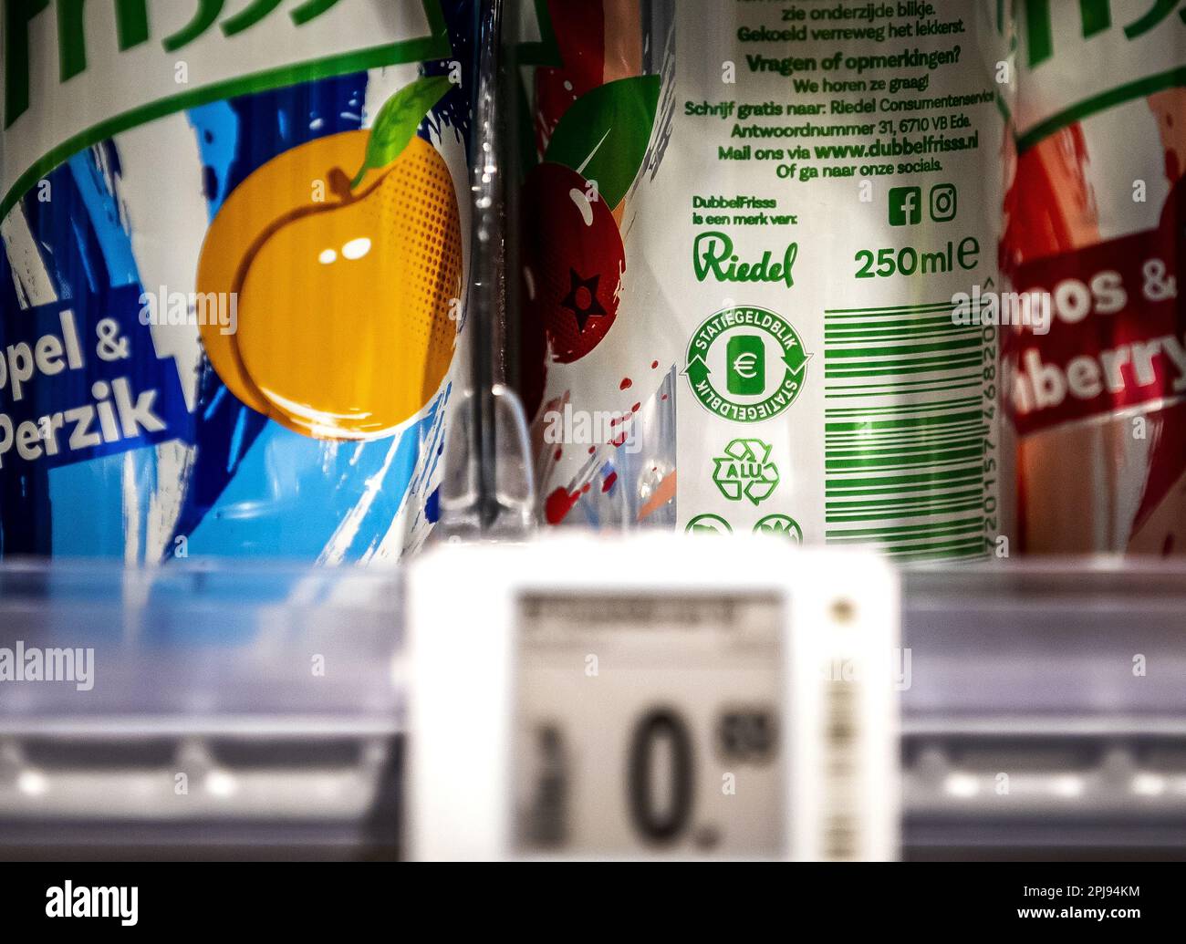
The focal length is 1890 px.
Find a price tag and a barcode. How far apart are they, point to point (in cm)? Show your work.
Price tag: pixel (653, 700), depth ≈ 17.7 cm
Barcode: pixel (905, 431), depth ≈ 22.2 cm
Gap in the image plane ≈ 4.0 cm
Depth gap = 22.2 - 17.7 = 4.5 cm
Distance = √(gap in the image plane² + depth gap²) = √(4.0² + 4.5²) = 6.0 cm
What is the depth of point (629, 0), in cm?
22.7
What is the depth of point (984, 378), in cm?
22.6
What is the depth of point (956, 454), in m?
0.222
